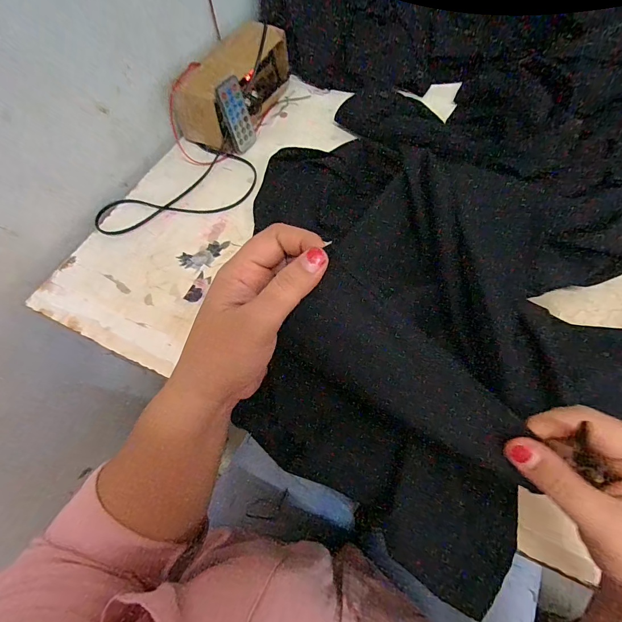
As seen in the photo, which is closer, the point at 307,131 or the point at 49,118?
the point at 49,118

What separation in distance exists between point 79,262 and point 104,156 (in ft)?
0.446

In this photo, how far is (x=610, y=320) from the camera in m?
0.352

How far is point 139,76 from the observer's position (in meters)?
0.431

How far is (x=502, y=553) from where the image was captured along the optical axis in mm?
280

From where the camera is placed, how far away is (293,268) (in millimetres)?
199

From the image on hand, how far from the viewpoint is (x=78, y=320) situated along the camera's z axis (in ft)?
1.270

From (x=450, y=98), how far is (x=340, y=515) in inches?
22.45

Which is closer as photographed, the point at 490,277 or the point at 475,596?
the point at 475,596

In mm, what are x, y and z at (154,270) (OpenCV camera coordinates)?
(-185, -48, 419)

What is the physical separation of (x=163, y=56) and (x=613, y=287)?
59.8 centimetres

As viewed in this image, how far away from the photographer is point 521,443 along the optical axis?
7.54 inches

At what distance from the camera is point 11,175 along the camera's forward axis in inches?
13.76

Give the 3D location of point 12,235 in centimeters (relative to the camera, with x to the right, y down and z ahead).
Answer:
(-31.6, -8.0, 37.3)

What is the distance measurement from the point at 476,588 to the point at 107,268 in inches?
18.84

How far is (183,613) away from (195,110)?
0.505m

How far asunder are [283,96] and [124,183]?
274mm

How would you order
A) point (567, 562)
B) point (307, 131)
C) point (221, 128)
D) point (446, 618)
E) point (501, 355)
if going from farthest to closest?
point (307, 131), point (221, 128), point (446, 618), point (501, 355), point (567, 562)

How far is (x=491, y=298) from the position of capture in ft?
1.155

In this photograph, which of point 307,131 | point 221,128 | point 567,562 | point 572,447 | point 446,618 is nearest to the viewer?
point 572,447

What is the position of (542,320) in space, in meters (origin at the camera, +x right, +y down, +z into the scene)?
(0.217, 0.009, 0.332)

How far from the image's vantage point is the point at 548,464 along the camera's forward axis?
0.186m

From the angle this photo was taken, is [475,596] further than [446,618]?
No
